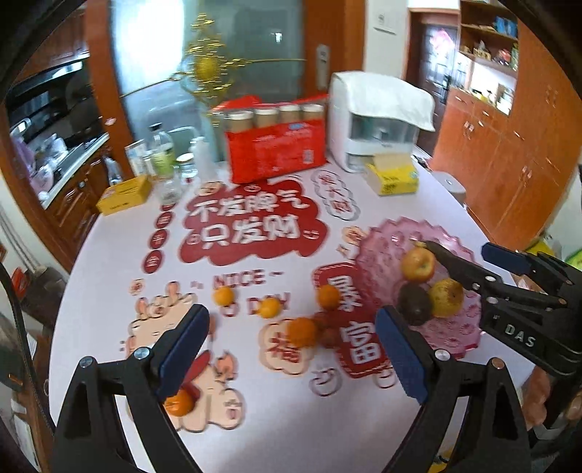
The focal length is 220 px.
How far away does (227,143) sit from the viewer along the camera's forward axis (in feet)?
1.644

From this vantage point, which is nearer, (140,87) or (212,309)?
(212,309)

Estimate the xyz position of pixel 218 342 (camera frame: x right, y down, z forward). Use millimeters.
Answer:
(-110, 149, 311)

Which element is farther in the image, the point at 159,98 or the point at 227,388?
the point at 159,98

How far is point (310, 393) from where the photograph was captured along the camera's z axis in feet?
0.859

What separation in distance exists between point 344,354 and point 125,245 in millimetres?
536

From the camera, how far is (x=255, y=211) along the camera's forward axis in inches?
19.96

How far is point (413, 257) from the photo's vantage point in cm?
33.9

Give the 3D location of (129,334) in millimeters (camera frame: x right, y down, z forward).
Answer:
(-290, 158, 306)

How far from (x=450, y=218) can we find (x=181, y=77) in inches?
34.55

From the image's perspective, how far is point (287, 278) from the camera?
38.9 centimetres

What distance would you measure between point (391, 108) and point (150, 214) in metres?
0.691

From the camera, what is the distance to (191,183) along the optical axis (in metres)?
0.599

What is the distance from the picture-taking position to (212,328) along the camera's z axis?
327 millimetres

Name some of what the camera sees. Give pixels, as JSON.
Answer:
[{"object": "scalloped pink glass plate", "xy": [386, 240]}]

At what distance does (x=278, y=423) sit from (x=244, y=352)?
120 millimetres

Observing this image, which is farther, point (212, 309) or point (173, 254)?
point (173, 254)

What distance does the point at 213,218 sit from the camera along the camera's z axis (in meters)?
0.494
